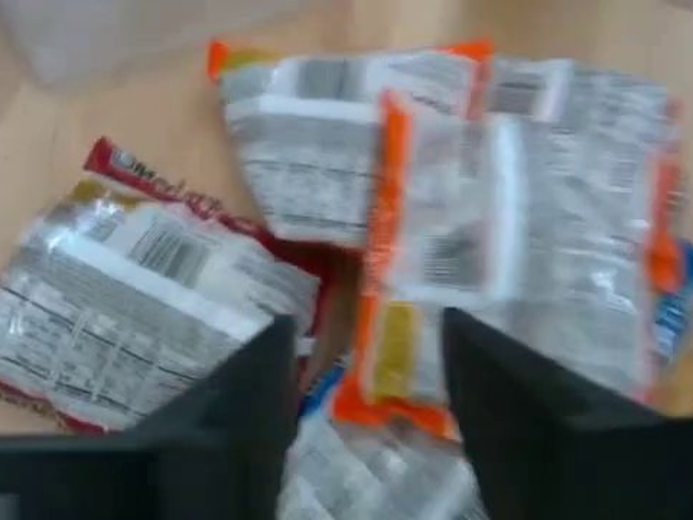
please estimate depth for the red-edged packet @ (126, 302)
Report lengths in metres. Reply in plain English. Close to 0.181 m.
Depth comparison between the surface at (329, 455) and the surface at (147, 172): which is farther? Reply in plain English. That would be the surface at (147, 172).
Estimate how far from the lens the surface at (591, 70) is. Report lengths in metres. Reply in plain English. Looks like 0.254 m.
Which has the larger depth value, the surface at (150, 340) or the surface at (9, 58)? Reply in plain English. The surface at (9, 58) is more distant.
